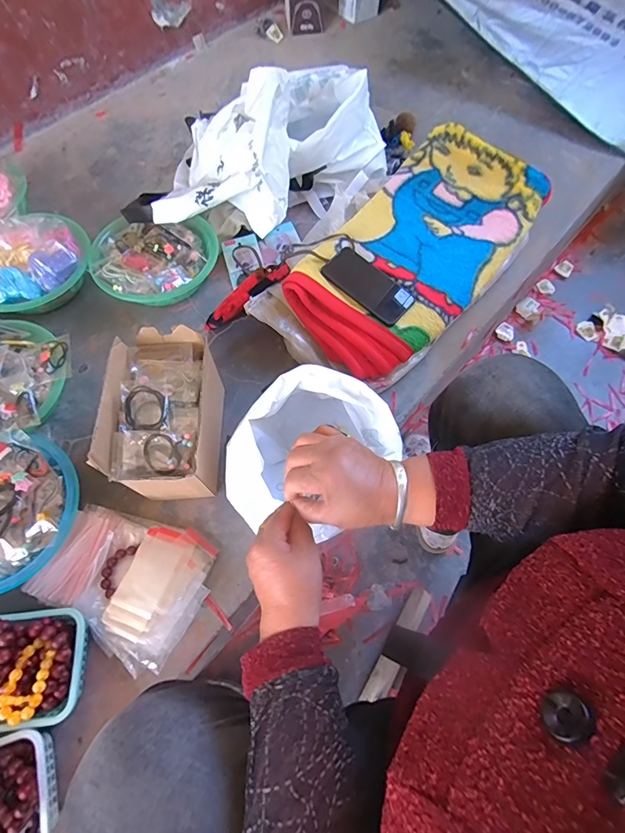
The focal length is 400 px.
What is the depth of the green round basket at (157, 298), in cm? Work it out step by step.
Edge pixels: (89, 261), (217, 261)
Actual span ≈ 25.5 cm
Span in the image = 217 - 89 = 128 px
Depth = focal length · actual span / span in the image = 400 · 25.5 / 128 = 79.7 cm
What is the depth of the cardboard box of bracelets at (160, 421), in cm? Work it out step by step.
Edge pixels: (152, 327), (152, 500)
Actual span ≈ 26.1 cm
Span in the image = 500 - 327 = 173 px
Depth = focal length · actual span / span in the image = 400 · 26.1 / 173 = 60.3 cm
